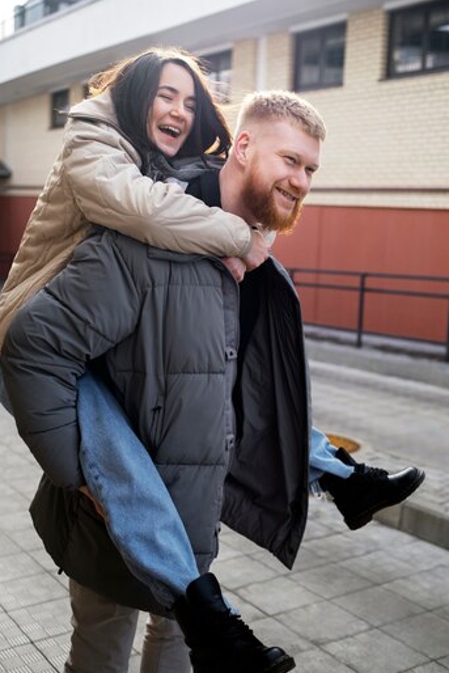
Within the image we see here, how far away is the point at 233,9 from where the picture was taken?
13598 millimetres

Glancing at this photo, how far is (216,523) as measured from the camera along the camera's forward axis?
2108 mm

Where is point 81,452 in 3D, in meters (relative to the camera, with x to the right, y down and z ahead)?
(-0.34, 0.28, 1.93)

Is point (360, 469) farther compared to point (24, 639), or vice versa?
point (24, 639)

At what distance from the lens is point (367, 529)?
5.14 meters

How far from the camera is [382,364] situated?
10.3m

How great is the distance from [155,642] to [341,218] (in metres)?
12.0

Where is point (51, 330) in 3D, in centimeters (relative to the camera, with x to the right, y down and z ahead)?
(-41, -1, 187)

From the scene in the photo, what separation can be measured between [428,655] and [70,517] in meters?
2.06

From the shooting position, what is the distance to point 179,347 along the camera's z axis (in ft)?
6.44

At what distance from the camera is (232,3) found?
13394 millimetres

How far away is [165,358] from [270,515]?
74cm

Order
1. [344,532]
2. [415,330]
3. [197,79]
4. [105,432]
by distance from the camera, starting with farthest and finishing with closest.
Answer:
[415,330]
[344,532]
[197,79]
[105,432]

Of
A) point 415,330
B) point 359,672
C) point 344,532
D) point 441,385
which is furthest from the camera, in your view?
point 415,330

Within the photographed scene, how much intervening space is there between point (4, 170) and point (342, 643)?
24135 millimetres

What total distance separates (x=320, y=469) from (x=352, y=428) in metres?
4.87

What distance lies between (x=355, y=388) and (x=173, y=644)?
7142 mm

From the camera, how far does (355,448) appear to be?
20.5ft

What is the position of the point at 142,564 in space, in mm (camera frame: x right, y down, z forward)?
(-190, 526, 1860)

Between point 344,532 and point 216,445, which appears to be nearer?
point 216,445

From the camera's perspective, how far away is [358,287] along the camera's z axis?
1297 centimetres

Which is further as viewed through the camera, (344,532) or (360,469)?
(344,532)

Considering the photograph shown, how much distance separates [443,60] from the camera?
12081 mm
